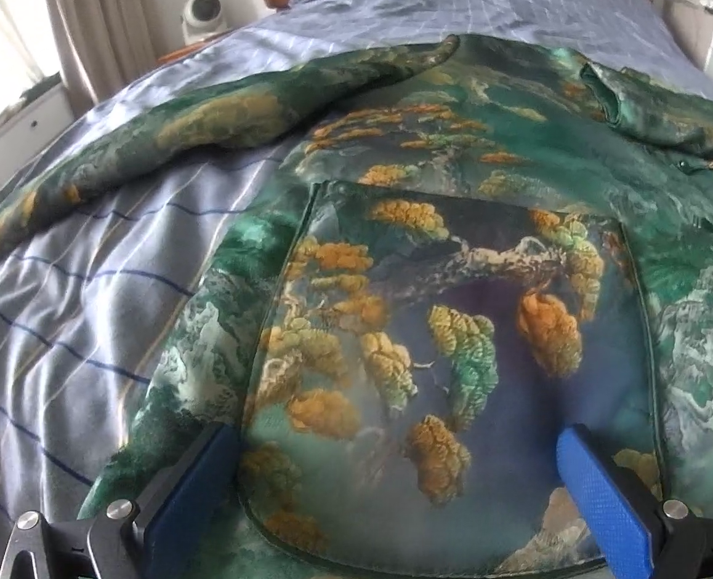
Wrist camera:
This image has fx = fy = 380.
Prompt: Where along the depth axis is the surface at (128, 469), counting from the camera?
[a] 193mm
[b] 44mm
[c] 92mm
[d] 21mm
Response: c

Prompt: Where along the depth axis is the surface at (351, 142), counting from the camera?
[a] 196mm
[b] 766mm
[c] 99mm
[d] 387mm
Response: a

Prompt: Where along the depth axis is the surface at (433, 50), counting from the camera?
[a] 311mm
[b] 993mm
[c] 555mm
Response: a

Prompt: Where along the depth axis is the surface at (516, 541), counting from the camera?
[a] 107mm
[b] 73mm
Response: b

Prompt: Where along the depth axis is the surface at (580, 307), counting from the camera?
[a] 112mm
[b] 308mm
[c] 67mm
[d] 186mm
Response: a

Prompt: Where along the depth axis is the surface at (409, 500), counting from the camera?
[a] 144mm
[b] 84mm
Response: b

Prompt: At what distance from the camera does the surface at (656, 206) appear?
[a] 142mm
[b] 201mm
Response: a

